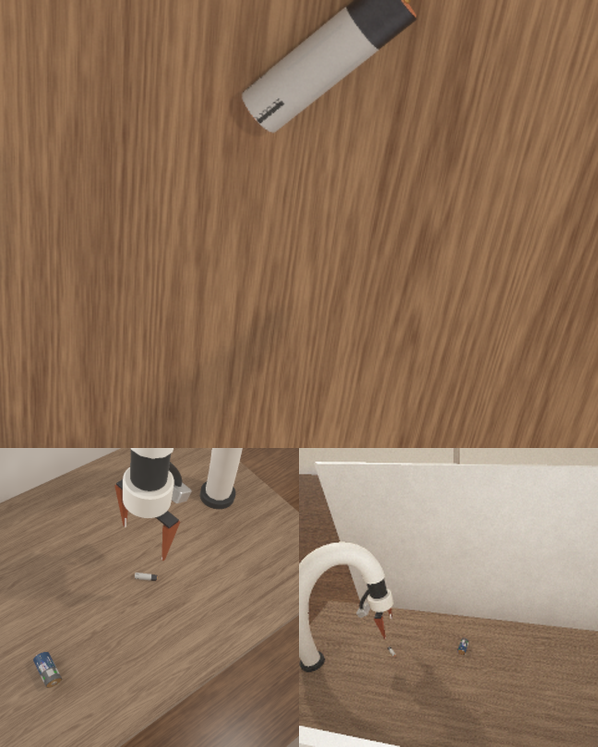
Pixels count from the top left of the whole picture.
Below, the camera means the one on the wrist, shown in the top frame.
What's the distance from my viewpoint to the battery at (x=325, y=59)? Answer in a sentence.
From the lens, the battery at (x=325, y=59) is about 20.8 centimetres away.

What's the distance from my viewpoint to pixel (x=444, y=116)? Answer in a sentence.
From the lens, pixel (x=444, y=116) is about 22.8 centimetres away.

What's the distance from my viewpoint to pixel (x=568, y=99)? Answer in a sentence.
From the lens, pixel (x=568, y=99) is about 22.4 centimetres away.

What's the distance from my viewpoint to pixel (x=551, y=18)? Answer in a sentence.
From the lens, pixel (x=551, y=18) is about 21.5 centimetres away.

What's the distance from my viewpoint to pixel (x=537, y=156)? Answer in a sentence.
From the lens, pixel (x=537, y=156) is about 23.3 centimetres away.

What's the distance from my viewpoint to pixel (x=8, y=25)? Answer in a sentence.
From the lens, pixel (x=8, y=25) is about 22.3 centimetres away.

